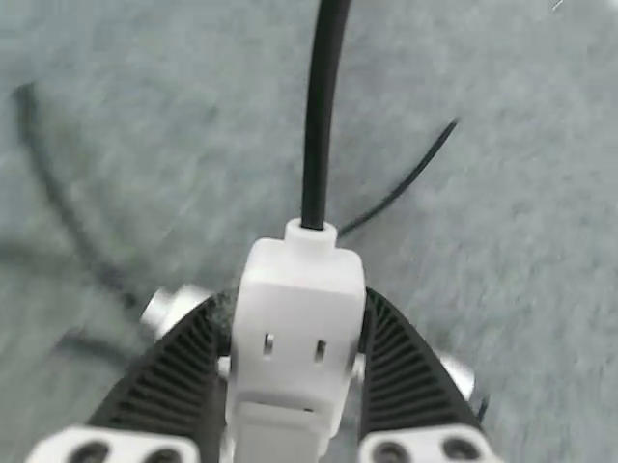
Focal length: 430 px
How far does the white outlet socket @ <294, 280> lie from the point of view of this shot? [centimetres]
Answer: 11 centimetres
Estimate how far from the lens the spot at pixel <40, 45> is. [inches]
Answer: 7 inches
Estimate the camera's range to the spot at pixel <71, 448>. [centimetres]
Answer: 7 centimetres
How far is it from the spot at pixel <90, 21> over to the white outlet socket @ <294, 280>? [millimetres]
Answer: 161 millimetres
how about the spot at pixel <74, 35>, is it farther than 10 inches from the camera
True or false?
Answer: False
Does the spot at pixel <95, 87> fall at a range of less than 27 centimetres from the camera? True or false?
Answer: True
